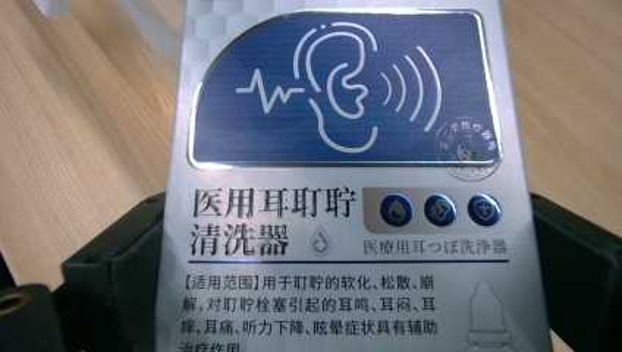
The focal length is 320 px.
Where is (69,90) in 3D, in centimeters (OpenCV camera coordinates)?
(-17.7, -6.3, 23.3)

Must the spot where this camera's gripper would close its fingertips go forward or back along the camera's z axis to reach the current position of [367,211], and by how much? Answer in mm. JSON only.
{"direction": "back", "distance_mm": 43}

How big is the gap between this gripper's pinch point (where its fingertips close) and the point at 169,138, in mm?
158

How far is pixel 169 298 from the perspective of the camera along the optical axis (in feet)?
0.217

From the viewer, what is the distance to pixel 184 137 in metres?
0.073

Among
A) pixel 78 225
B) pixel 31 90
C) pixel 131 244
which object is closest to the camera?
pixel 131 244

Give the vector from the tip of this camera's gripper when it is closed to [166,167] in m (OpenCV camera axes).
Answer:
(-0.106, -0.012, 0.102)

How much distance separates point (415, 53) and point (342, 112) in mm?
24

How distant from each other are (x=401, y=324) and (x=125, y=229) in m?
0.060

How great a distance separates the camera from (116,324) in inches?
2.21

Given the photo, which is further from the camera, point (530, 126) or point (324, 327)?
point (530, 126)

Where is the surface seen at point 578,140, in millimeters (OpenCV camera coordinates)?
(210, -28, 247)

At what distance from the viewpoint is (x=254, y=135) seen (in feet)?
0.239

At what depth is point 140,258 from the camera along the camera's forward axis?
6.2 cm

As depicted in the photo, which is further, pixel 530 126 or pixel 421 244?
pixel 530 126

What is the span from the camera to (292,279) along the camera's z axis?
0.217ft

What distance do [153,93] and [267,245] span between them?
0.705 ft

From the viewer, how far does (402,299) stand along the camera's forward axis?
0.215 ft

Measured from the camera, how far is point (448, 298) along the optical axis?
0.066 meters

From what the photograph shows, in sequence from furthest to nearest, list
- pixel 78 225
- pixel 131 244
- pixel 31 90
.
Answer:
pixel 31 90, pixel 78 225, pixel 131 244

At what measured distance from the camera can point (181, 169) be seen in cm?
7.2

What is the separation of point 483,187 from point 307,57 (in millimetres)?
50

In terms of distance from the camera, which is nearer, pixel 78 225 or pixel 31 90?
pixel 78 225

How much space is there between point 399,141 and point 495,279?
3.5cm

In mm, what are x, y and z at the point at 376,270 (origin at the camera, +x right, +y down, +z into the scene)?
(14, 20, 67)

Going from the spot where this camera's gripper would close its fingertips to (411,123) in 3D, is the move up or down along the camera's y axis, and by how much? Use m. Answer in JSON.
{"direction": "up", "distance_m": 0.019}

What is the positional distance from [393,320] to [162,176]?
0.189 m
